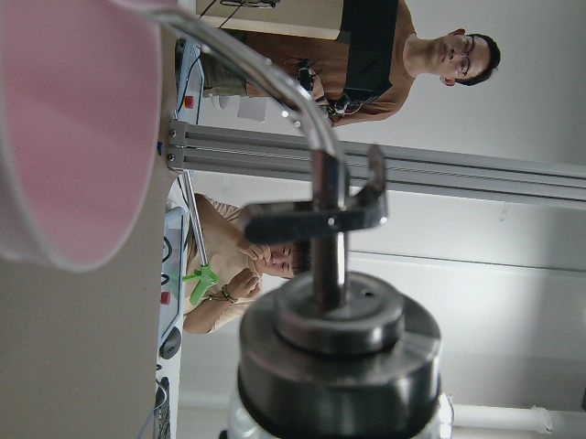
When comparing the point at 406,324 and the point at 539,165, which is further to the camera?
the point at 539,165

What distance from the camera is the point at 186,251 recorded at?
1261mm

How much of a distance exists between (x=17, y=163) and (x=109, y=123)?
26 millimetres

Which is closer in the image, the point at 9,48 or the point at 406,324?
the point at 9,48

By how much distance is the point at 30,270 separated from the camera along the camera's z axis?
0.924 feet

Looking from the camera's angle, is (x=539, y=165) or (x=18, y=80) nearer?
(x=18, y=80)

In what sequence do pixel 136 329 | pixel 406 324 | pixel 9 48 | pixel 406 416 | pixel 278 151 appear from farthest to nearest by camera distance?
pixel 278 151
pixel 136 329
pixel 406 324
pixel 406 416
pixel 9 48

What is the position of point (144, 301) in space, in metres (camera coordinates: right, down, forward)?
(-0.194, 0.108, 0.547)

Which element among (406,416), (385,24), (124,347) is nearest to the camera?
(406,416)

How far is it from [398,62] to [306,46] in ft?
1.332

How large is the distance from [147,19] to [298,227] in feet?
0.246

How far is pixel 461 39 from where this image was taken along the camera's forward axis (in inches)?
62.48

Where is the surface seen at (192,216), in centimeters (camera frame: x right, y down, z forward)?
(-25.0, -0.4, 104.4)

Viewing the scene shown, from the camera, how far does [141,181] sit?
0.115 metres

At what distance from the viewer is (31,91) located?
0.335 feet

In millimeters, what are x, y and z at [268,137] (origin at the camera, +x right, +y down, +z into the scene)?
(-34, -109, 572)

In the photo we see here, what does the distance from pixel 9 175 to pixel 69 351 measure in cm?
34.1

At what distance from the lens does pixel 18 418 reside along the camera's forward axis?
0.925 feet

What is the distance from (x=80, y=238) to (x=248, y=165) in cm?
49.2

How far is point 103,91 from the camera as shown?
111mm

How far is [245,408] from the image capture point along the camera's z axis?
155mm

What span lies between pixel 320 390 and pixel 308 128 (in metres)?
0.093

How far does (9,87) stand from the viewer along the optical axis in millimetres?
99
